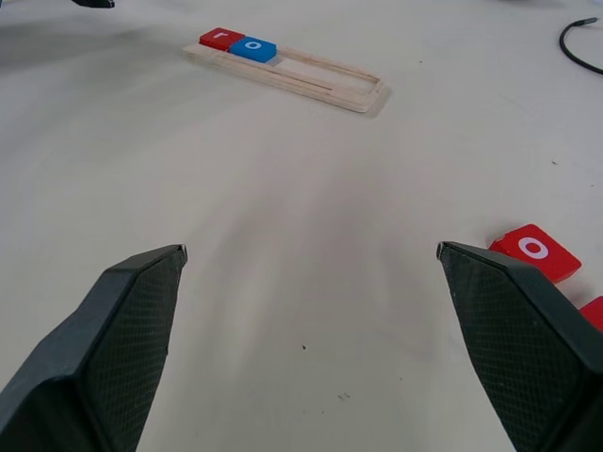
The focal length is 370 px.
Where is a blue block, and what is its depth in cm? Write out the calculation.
Pixel: (260, 51)
Endpoints: (235, 43), (275, 55)
Size in the image = sqrt((275 - 235)^2 + (55 - 43)^2) = 42 px
Actual size: about 3.5 cm
Distance = focal length * actual size / size in the image = 370 * 3.5 / 42 = 30.8 cm
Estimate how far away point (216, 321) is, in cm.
16.2
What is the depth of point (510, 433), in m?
0.073
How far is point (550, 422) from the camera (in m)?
0.062
